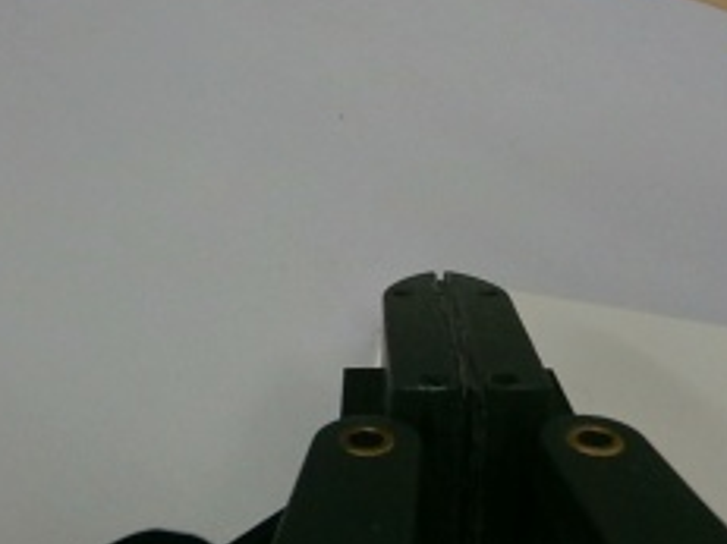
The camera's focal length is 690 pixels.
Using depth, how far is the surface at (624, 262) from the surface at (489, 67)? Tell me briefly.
About 3.5 inches.
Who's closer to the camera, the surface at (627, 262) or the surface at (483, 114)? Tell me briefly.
Going with the surface at (627, 262).
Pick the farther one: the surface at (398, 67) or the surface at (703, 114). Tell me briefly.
It would be the surface at (398, 67).
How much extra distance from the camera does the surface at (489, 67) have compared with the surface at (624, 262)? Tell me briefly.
by 2.2 inches
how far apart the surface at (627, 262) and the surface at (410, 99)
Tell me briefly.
Roughly 3.5 inches.
